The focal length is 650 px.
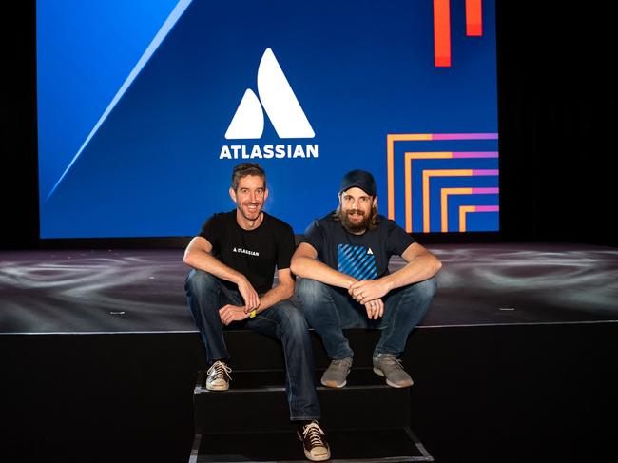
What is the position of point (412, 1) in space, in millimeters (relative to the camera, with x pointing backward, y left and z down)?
(-6781, -1081, -2411)

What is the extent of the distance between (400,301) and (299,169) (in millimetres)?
4505

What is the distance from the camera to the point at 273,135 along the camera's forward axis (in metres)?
6.72

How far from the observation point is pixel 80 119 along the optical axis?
6.80m

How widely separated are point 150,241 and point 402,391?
5.04m

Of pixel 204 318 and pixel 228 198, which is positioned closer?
pixel 204 318

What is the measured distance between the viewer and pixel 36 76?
6914 mm

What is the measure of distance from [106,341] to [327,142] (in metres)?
4.60

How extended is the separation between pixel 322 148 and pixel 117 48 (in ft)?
7.80

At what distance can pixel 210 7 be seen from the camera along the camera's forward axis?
6742 millimetres

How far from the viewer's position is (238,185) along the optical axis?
244 centimetres

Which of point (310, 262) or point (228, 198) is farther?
point (228, 198)

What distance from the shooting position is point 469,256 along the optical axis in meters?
5.62

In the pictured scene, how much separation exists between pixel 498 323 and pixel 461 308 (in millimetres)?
429

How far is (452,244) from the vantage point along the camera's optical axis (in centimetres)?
682

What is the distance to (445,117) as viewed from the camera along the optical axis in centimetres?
684

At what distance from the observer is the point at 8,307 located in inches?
125

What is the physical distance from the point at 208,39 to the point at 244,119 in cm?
92

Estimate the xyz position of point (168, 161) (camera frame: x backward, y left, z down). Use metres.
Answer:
(-6.87, 1.49, -0.75)

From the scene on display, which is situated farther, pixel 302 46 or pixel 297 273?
pixel 302 46

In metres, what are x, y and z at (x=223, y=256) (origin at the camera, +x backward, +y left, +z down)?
(-2.51, 0.33, 0.10)
